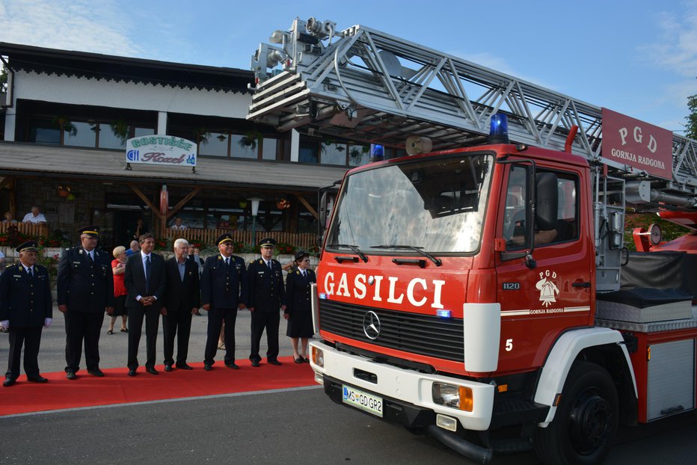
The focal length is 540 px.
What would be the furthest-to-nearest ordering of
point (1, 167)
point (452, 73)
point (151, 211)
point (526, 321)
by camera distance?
point (151, 211) > point (1, 167) > point (452, 73) > point (526, 321)

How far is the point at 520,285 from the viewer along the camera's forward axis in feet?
12.3

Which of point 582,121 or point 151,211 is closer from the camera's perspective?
point 582,121

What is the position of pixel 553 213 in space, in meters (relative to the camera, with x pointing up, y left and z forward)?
(0.14, -1.48, 3.87)

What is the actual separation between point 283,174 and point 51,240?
26.1ft

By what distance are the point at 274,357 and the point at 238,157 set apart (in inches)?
609

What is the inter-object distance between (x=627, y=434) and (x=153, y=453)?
14.2 ft

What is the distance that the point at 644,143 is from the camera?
21.4 feet

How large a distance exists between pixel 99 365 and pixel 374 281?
5.13 m

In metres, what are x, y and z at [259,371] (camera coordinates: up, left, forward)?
(-1.93, 1.25, 7.46)

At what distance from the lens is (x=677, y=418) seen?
5797mm

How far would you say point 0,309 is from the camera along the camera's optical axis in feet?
20.4

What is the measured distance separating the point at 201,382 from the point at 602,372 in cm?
468

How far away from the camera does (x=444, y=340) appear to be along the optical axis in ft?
12.1

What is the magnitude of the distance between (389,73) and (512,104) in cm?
159

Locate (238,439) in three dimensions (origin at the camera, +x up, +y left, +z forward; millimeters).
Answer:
(-1839, 974, 4758)

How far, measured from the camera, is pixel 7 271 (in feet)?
21.0

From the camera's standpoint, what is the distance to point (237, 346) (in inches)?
370

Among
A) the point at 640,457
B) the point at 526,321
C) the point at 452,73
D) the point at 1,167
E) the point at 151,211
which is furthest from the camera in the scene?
the point at 151,211

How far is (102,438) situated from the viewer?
4.69m

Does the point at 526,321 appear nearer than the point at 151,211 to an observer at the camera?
Yes

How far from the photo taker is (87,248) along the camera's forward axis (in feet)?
22.7

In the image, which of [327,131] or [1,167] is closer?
[327,131]
